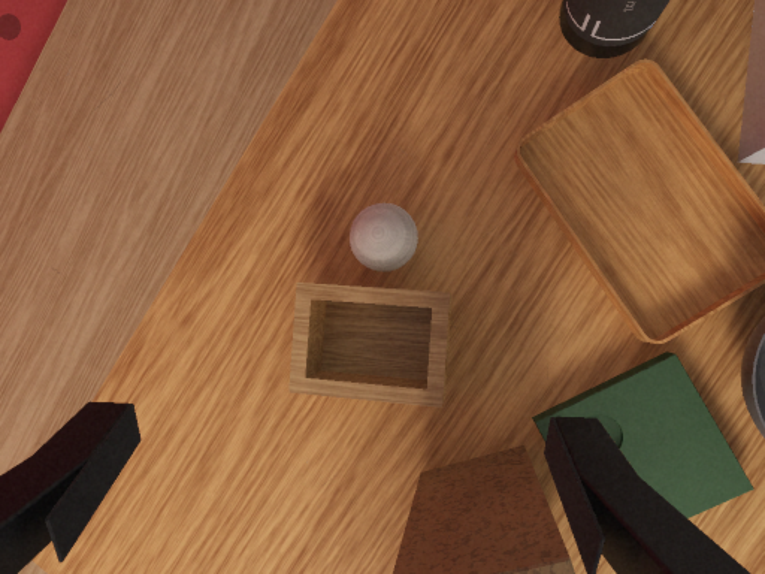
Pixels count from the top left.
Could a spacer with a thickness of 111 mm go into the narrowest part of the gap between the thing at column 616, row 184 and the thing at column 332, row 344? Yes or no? No.
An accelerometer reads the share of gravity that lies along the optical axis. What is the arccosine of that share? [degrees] 9
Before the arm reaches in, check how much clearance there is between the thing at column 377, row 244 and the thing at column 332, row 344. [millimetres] 10
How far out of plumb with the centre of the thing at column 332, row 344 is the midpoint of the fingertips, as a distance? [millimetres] 26
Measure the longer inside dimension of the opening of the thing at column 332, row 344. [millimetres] 67
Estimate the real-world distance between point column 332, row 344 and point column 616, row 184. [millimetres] 192
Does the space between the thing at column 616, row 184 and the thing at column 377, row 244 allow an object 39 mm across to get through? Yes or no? Yes.
